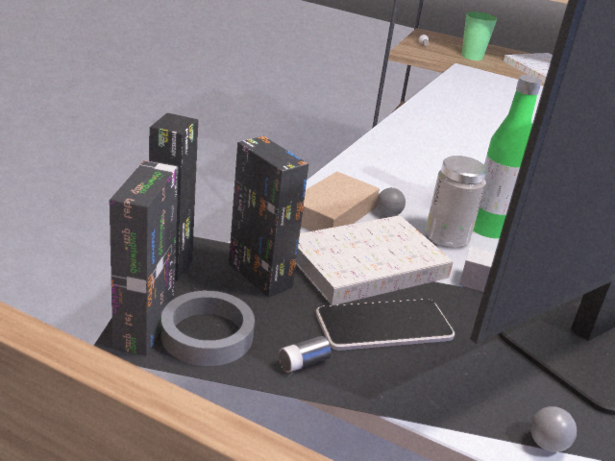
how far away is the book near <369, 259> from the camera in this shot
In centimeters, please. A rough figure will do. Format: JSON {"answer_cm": 95}
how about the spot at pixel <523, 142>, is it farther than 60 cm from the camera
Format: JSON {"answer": true}
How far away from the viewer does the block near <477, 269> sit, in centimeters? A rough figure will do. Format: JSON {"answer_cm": 95}
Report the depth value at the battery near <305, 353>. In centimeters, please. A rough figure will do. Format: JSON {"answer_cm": 78}
